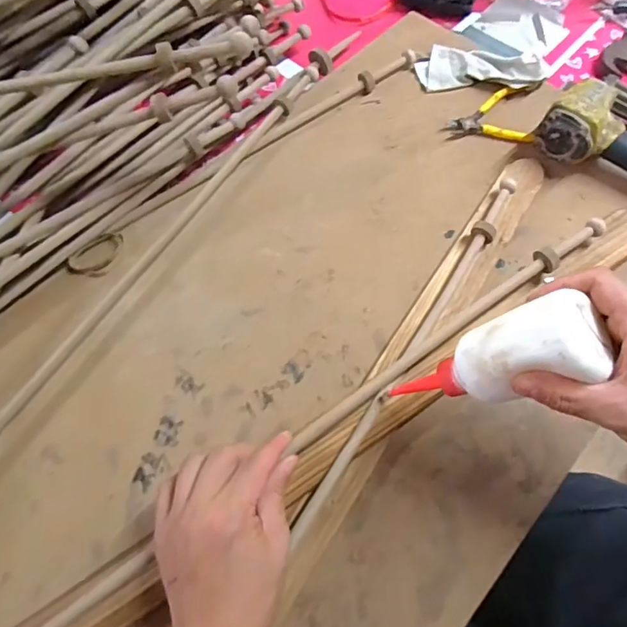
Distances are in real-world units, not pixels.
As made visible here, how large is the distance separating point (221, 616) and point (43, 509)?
209mm

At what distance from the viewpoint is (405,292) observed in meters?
0.505

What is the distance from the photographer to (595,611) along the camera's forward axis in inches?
15.71

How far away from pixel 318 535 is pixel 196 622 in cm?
11.4

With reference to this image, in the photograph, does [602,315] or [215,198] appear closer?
[602,315]

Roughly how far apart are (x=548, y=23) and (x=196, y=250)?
57.6 cm

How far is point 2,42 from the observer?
57.4 centimetres

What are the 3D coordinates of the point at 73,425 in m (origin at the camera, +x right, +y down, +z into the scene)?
(-0.211, 0.099, 0.489)

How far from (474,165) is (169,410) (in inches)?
16.31

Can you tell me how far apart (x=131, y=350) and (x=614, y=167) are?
0.541 meters

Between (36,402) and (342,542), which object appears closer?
(342,542)

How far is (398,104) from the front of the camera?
24.06 inches

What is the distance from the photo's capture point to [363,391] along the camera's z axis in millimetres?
436

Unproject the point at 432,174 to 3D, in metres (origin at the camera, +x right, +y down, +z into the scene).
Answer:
(0.139, -0.162, 0.566)

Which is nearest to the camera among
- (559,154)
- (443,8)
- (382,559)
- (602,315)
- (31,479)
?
(602,315)

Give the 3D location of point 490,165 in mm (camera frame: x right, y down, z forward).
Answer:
(205, -171, 557)

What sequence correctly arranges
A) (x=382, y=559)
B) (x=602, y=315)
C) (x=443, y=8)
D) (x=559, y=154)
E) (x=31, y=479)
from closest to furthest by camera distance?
(x=602, y=315) < (x=382, y=559) < (x=31, y=479) < (x=559, y=154) < (x=443, y=8)

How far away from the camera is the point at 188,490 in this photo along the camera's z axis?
369 mm

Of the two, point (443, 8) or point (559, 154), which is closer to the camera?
point (559, 154)

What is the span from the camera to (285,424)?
0.466 meters

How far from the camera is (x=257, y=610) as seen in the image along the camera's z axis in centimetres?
33.9

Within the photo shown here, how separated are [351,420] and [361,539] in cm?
9.5

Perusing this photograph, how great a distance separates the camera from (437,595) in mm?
392
